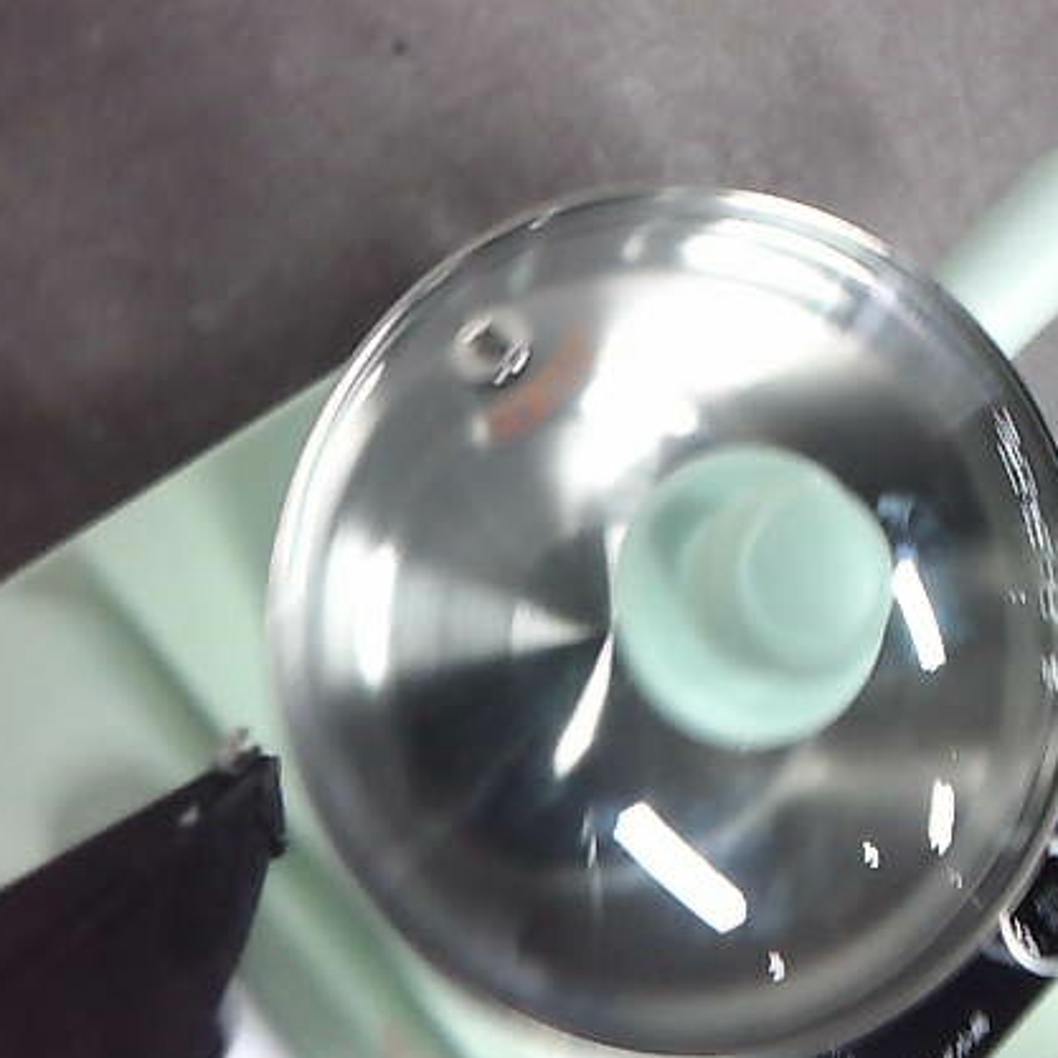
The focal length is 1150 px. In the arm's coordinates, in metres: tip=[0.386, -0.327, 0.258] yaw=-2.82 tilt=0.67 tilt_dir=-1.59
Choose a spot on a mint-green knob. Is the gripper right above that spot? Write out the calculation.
Mint-green knob: pixel (752, 577)
Going straight down, the gripper lands at: (576, 795)
Error right in the image ~ 0.018 m
Error up in the image ~ 0.031 m
Image right, in the arm's axes = (cos(yaw), sin(yaw)) = (cos(-2.82), sin(-2.82)) = (-0.949, -0.316)
Image up, in the arm's axes = (-sin(yaw), cos(yaw)) = (0.316, -0.949)
Move = error right * image right + error up * image up = 0.018 * (-0.949, -0.316) + 0.031 * (0.316, -0.949) = (-0.007, -0.035) m
Target = tip + move = (0.386, -0.327) + (-0.007, -0.035) = (0.379, -0.362) m
Length of the move = sqrt((-0.007)**2 + (-0.035)**2) = 0.036 m
Lined up (within 0.02 m)? 0.036 >= 0.02, so no
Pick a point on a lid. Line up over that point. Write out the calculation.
Lid: pixel (683, 579)
Going straight down, the gripper lands at: (576, 795)
Error right in the image ~ 0.011 m
Error up in the image ~ 0.033 m
Image right, in the arm's axes = (cos(yaw), sin(yaw)) = (cos(-2.82), sin(-2.82)) = (-0.949, -0.316)
Image up, in the arm's axes = (-sin(yaw), cos(yaw)) = (0.316, -0.949)
Move = error right * image right + error up * image up = 0.011 * (-0.949, -0.316) + 0.033 * (0.316, -0.949) = (0.000, -0.035) m
Target = tip + move = (0.386, -0.327) + (0.000, -0.035) = (0.386, -0.362) m
Length of the move = sqrt(0.000**2 + (-0.035)**2) = 0.035 m
Lined up before moving (within 0.02 m)? 0.035 >= 0.02, so no
